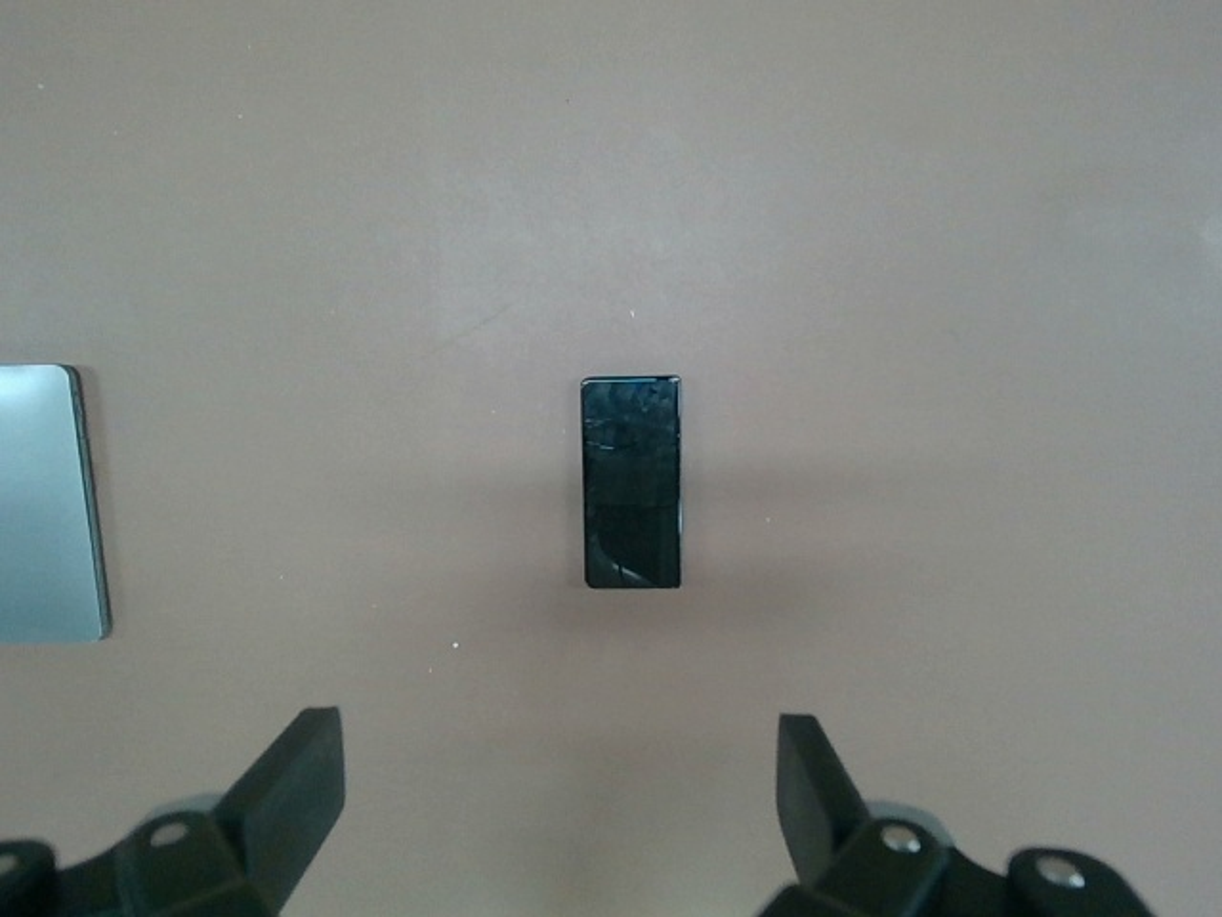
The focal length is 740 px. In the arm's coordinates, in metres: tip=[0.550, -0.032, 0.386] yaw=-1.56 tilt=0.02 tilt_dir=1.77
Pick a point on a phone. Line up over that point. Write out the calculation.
Phone: at (632, 482)
Where the gripper would land: (606, 480)
Gap right in the image ≈ 0.019 m
Gap up in the image ≈ -0.002 m
Image right, in the arm's axes = (cos(yaw), sin(yaw)) = (cos(-1.56), sin(-1.56)) = (0.011, -1.000)
Image up, in the arm's axes = (-sin(yaw), cos(yaw)) = (1.000, 0.011)
Move = gap right × image right + gap up × image up = 0.019 × (0.011, -1.000) + (-0.002) × (1.000, 0.011) = (-0.002, -0.019) m
New position = tip + move = (0.550, -0.032) + (-0.002, -0.019) = (0.548, -0.051) m
Length of the move = √((-0.002)² + (-0.019)²) = 0.019 m
Already lined up (within 0.02 m)? 0.019 < 0.02, so yes
